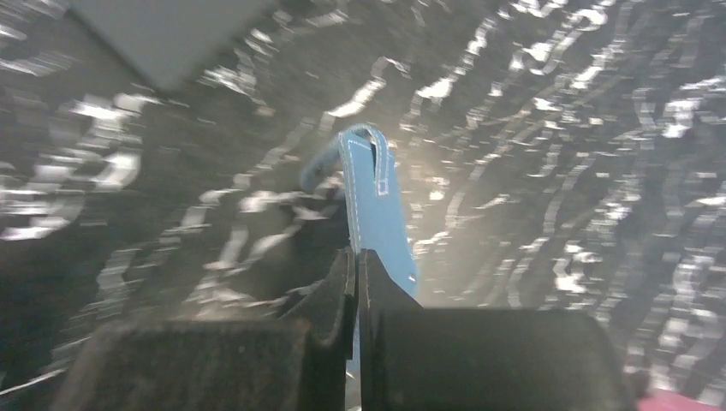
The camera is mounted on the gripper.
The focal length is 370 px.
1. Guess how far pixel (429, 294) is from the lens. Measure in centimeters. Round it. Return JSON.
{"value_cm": 28}
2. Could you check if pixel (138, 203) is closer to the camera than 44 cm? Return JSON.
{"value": true}
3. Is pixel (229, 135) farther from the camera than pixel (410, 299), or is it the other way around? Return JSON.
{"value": "pixel (229, 135)"}
